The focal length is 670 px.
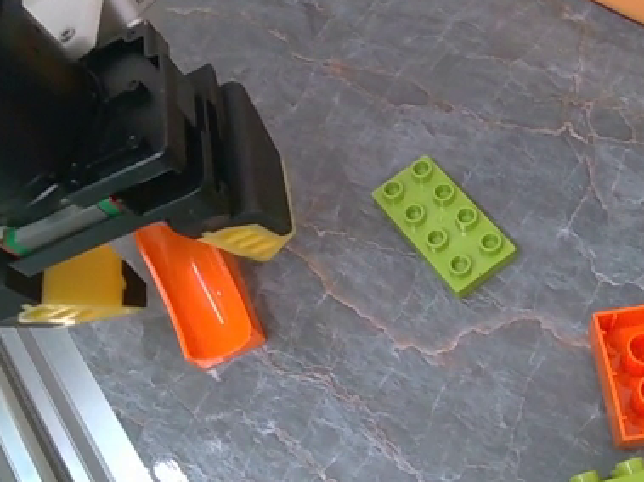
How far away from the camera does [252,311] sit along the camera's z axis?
0.959 feet

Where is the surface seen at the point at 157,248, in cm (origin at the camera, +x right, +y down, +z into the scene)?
(-7.0, 0.4, 29.0)

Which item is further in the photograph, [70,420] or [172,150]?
[70,420]

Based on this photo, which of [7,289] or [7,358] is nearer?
[7,289]

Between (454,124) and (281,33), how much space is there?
118mm

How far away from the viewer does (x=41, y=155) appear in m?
0.189

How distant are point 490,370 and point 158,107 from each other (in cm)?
15.9

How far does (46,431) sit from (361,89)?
0.223 meters

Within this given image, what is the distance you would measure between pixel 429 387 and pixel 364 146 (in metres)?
0.125

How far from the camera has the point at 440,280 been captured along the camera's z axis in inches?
11.19

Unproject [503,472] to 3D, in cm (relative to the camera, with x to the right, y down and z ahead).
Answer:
(6.9, 8.8, 24.1)

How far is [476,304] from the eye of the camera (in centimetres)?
27.5

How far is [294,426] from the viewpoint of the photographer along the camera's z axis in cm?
27.1

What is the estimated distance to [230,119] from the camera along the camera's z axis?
236 millimetres

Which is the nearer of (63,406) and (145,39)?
(145,39)

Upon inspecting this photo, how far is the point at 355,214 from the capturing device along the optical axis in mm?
311

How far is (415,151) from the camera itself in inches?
12.55

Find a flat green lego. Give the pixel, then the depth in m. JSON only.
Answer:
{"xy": [446, 224], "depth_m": 0.285}
